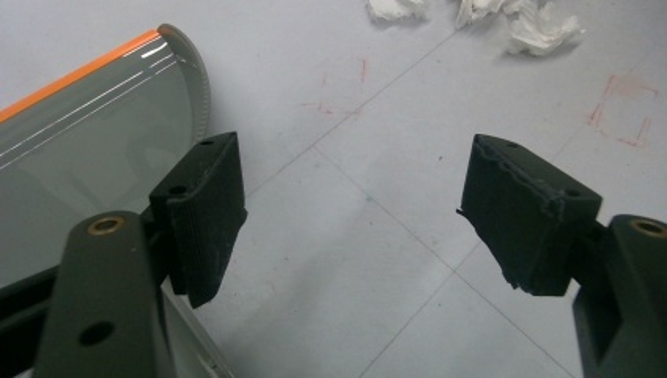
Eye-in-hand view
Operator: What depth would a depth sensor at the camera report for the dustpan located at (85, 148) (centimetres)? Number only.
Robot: 18.5
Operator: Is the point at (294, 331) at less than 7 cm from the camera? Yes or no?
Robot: No.
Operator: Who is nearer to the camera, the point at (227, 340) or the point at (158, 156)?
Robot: point at (227, 340)
